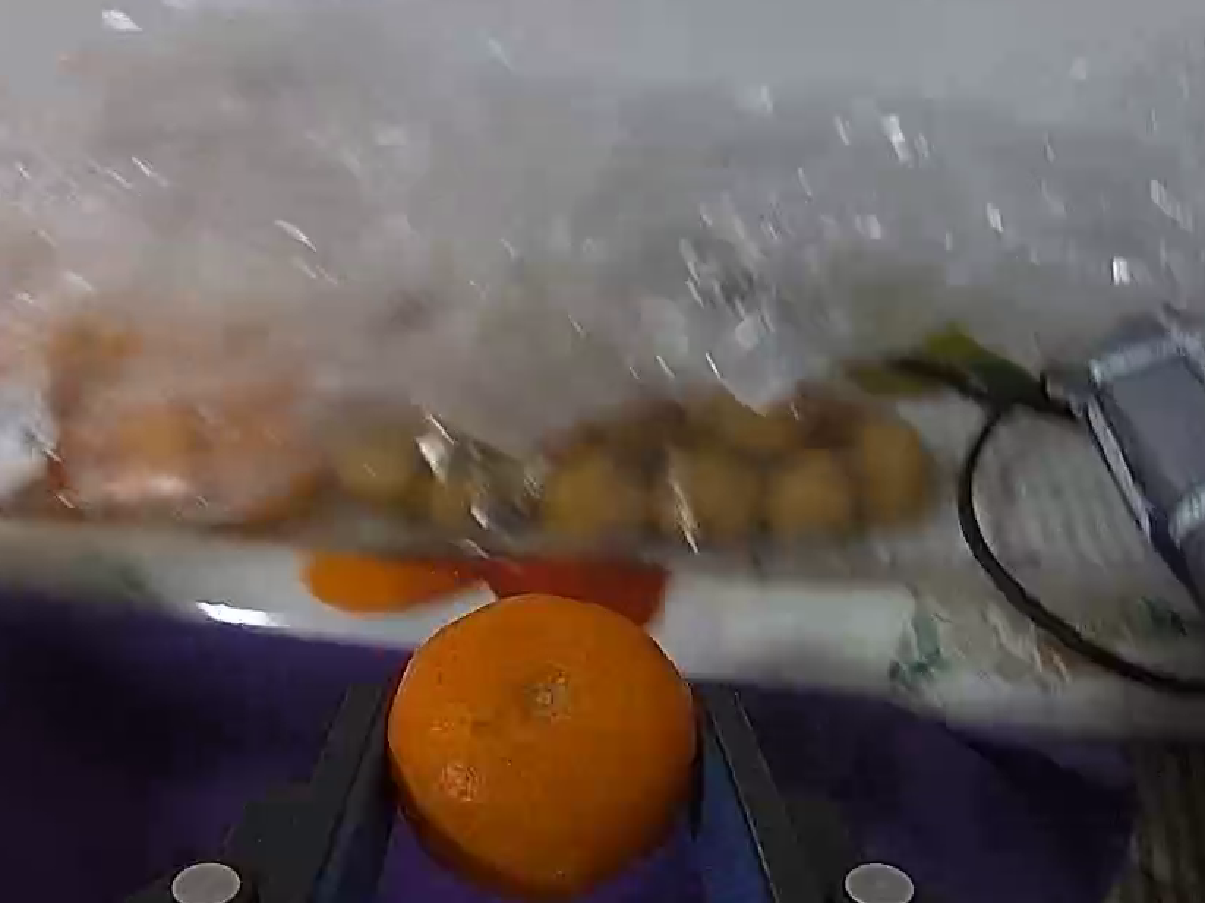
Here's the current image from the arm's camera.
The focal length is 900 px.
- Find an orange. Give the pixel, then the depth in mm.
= 543,745, 101 mm
